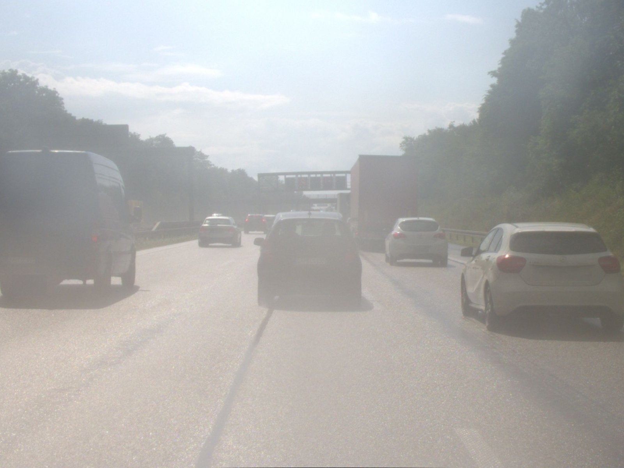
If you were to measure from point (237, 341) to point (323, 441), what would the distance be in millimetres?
7170

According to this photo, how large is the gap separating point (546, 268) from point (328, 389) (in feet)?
18.3

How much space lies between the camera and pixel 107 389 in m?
11.5

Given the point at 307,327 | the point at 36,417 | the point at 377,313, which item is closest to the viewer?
the point at 36,417

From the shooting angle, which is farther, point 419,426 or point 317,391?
point 317,391

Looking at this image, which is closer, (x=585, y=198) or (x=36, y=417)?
(x=36, y=417)

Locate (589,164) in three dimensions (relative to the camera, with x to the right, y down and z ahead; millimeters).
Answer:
(15453, -3835, 74325)

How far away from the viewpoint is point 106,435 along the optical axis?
9.07m

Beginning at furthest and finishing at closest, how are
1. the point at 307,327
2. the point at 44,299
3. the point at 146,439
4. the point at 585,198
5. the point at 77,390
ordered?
the point at 585,198
the point at 44,299
the point at 307,327
the point at 77,390
the point at 146,439

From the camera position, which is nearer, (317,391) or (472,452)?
(472,452)

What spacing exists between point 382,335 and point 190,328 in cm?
279

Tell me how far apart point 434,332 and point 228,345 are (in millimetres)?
3329

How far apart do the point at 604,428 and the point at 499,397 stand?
1.66m

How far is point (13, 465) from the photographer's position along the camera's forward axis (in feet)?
26.7

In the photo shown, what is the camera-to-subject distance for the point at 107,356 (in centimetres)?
1437

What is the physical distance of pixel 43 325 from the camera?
18.1m

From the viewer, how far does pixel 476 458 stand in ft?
27.8

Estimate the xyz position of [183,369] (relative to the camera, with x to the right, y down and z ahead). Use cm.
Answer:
(-125, 131, 1304)

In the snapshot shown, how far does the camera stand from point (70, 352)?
577 inches

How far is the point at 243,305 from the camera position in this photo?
22.1 metres

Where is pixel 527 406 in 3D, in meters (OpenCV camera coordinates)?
(1.76, 1.39, 10.85)

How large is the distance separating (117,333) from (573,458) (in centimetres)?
946

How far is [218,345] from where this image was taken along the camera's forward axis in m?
15.4
